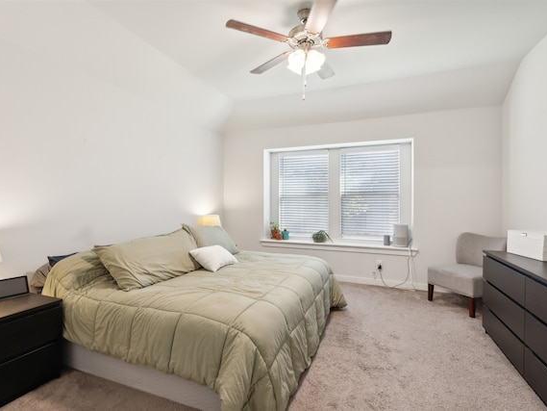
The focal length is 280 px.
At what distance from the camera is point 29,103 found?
2.31 meters

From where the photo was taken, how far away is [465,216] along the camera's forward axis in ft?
12.2

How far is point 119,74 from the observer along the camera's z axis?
114 inches

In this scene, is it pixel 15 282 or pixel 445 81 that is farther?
pixel 445 81

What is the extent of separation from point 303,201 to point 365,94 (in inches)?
75.6

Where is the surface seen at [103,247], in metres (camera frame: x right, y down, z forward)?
(-1.39, 0.34, 2.32)

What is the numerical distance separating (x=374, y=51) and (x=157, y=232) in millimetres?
3196

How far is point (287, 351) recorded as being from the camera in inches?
68.6

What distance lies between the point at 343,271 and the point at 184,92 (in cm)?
335

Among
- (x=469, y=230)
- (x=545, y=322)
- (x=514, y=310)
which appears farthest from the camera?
(x=469, y=230)

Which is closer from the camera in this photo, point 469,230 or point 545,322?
point 545,322

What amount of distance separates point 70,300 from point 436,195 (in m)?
4.15

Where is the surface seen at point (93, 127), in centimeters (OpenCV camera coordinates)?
(-178, -77, 281)

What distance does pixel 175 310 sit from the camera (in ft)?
5.58

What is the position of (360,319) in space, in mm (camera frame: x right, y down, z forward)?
(909, 1178, 2952)

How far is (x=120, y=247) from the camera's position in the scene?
91.1 inches

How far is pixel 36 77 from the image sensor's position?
2.35 m

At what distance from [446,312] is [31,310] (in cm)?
372

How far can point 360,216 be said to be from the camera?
4.47m

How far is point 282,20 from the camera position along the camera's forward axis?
2404 millimetres

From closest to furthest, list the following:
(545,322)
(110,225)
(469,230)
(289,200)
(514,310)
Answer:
(545,322) → (514,310) → (110,225) → (469,230) → (289,200)

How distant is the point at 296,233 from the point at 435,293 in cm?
222

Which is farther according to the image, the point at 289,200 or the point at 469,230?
the point at 289,200
